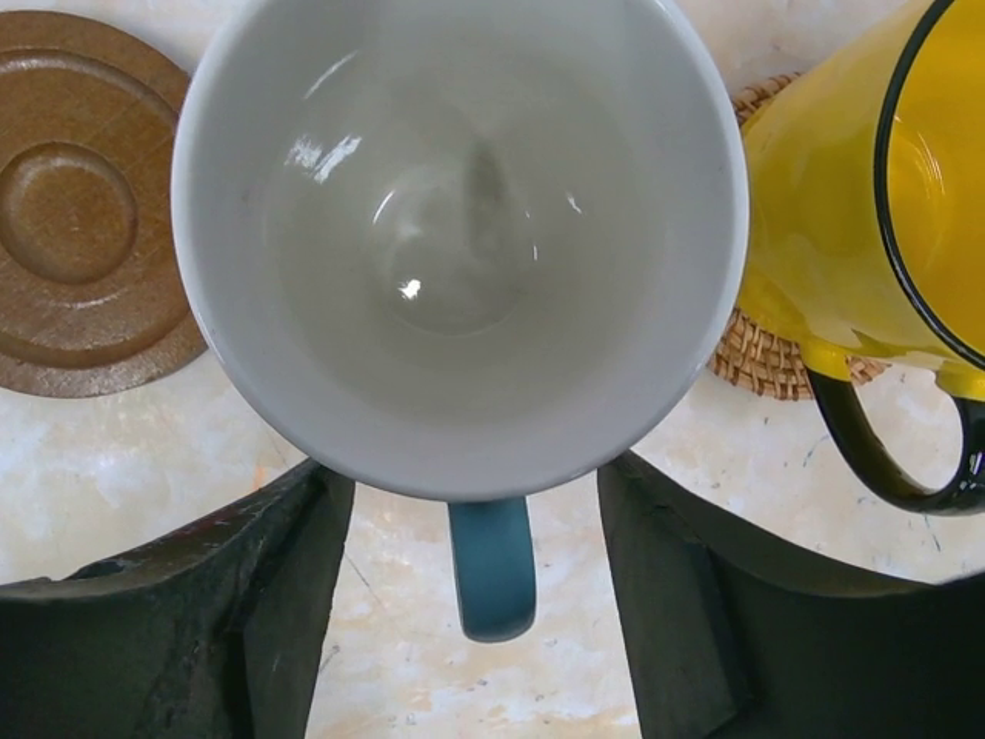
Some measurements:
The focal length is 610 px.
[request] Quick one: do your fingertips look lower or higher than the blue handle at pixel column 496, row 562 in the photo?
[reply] higher
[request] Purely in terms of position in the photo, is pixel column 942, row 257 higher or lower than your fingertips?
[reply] higher
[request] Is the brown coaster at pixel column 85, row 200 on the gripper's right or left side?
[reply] left
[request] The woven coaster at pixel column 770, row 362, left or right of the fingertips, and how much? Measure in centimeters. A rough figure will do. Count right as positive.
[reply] 10
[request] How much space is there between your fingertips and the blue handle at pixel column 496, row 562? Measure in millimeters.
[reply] 51
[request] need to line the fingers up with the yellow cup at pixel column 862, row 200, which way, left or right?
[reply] right
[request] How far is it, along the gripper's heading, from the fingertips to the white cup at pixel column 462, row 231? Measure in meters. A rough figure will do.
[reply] 0.03
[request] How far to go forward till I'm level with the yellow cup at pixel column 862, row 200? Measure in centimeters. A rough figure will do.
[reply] 2
